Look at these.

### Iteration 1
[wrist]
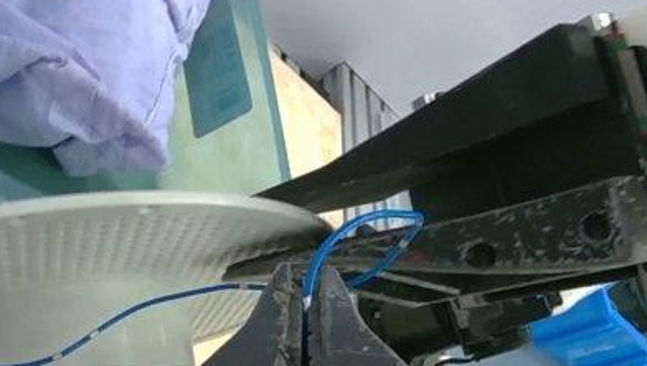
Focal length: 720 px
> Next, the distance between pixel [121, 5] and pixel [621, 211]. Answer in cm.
They're about 29.1 cm apart.
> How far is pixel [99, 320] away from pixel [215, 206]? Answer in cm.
I get 5.7 cm.

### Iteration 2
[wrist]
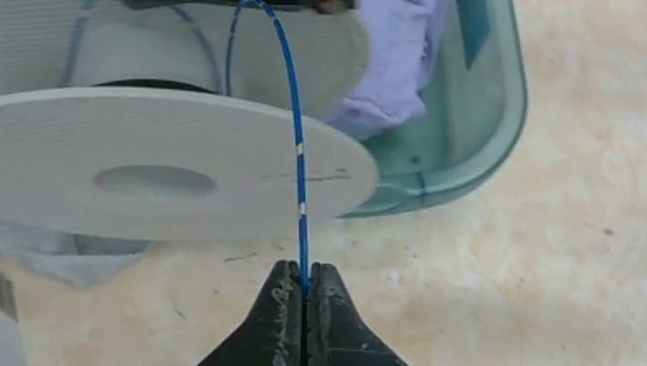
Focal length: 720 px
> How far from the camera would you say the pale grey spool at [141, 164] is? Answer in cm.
Looks like 29.3 cm.
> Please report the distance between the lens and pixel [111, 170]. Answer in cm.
Close to 29.3 cm.
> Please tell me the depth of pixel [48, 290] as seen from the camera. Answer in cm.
About 47.8 cm from the camera.
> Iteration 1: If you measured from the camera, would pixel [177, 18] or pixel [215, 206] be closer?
Should be pixel [215, 206].

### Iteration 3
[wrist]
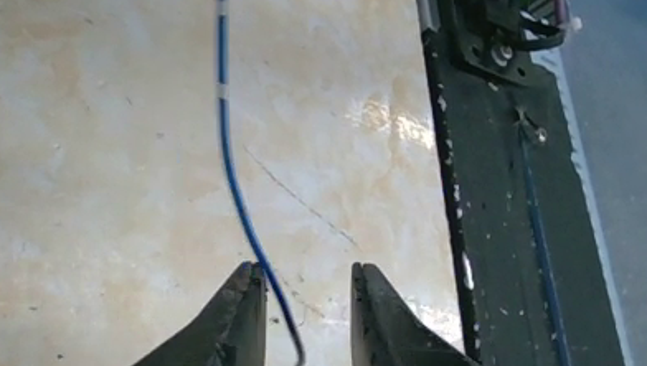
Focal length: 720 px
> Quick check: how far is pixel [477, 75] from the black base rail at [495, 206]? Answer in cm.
~8.4 cm

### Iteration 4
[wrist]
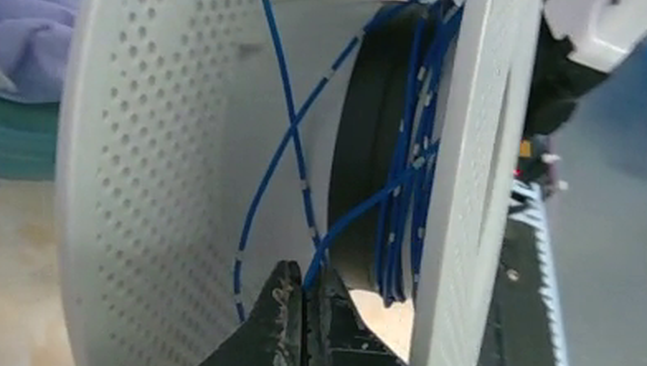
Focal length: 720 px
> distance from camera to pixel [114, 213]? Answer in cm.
13.8 cm or so.
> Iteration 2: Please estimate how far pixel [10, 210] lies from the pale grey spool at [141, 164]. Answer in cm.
Roughly 8.6 cm.
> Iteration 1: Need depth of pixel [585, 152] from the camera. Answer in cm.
About 19.6 cm.
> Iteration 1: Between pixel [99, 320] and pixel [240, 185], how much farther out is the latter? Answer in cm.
Pixel [240, 185] sits 24.2 cm further back.
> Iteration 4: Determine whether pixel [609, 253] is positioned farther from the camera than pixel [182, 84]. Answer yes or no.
yes
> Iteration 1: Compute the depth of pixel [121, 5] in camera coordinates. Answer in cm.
Its depth is about 38.2 cm.
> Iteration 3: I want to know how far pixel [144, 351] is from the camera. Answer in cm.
Looks like 23.3 cm.
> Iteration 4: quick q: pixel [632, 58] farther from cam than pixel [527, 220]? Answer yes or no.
yes
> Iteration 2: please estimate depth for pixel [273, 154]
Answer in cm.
28.3 cm, roughly.
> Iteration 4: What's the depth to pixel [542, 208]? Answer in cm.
65.0 cm.
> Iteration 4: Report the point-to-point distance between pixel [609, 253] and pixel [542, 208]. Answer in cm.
I'd say 8.3 cm.
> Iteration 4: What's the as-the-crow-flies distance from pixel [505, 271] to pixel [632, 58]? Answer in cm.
My estimate is 42.8 cm.
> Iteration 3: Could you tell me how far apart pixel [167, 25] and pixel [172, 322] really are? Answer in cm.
Best guess: 12.3 cm.
